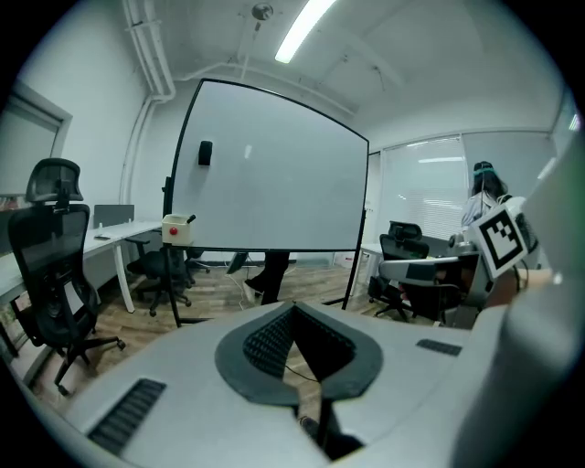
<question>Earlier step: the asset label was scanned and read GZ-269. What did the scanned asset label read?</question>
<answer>GZ-269</answer>
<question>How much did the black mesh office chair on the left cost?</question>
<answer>Can't tell from the photo</answer>
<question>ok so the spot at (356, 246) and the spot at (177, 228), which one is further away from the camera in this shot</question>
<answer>spot at (356, 246)</answer>
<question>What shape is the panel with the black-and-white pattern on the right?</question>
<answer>Square</answer>
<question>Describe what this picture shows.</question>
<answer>A wide-angle view of an office with a large whiteboard on a stand, black office chairs, white desks, a person on the right and part of a robot or gripper in the foreground.</answer>
